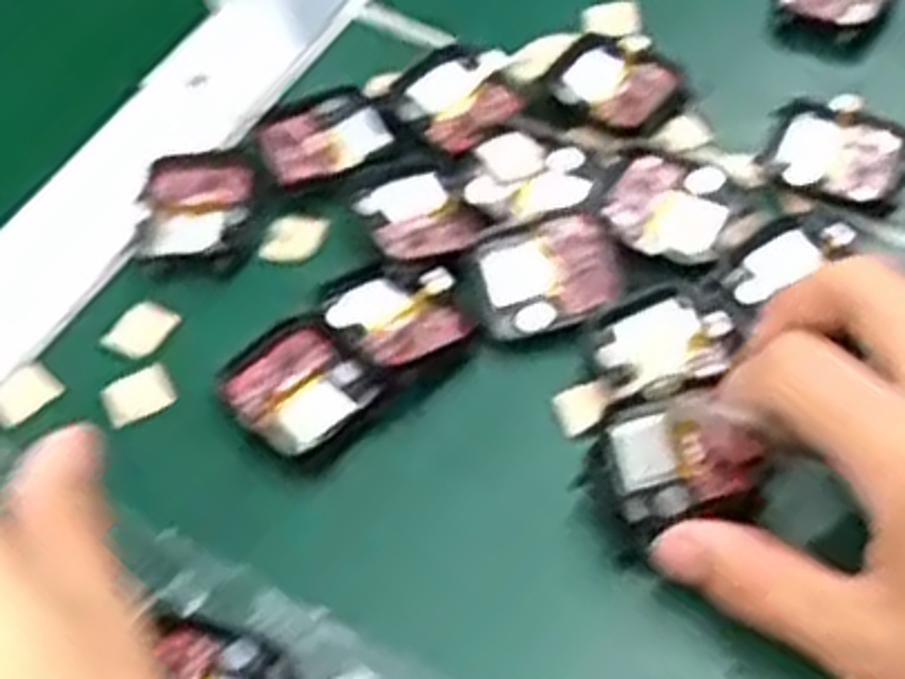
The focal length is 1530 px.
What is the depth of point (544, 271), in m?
0.457
